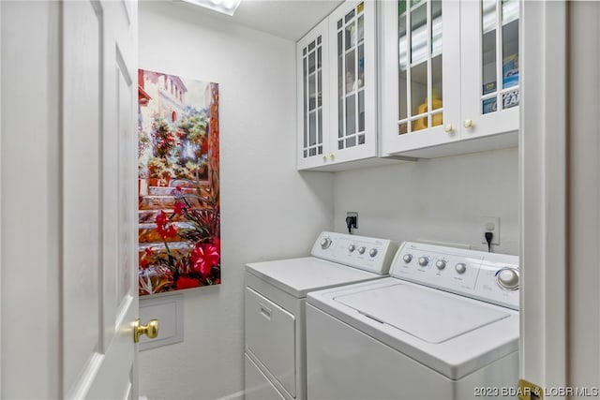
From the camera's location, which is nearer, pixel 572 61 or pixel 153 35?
pixel 572 61

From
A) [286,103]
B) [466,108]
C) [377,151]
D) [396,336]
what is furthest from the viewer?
[286,103]

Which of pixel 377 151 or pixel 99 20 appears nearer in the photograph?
pixel 99 20

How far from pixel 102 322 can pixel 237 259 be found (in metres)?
1.34

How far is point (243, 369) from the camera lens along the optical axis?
1.92 m

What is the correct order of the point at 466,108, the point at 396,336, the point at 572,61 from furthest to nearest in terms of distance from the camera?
the point at 466,108 > the point at 396,336 > the point at 572,61

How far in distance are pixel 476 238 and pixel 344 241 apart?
0.76 metres

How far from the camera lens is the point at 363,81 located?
158 centimetres

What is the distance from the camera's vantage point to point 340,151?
1734 mm

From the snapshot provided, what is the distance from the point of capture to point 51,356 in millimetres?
364

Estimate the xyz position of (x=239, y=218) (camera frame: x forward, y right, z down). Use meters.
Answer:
(1.94, -0.40, 0.12)

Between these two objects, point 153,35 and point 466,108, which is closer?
point 466,108

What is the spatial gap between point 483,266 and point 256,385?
4.50 ft

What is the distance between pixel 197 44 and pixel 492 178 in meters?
1.79

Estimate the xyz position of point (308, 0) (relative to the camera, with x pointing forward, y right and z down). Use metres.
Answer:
(1.69, 0.05, -1.14)

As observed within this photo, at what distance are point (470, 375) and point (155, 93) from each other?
184 cm

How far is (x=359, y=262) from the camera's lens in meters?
1.72

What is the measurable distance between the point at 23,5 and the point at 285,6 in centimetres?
171

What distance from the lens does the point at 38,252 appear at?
0.34 m

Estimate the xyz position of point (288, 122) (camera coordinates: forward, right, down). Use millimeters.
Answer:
(2133, -85, -562)

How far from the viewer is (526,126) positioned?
54 cm

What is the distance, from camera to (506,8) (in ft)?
3.36

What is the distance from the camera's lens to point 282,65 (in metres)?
2.10
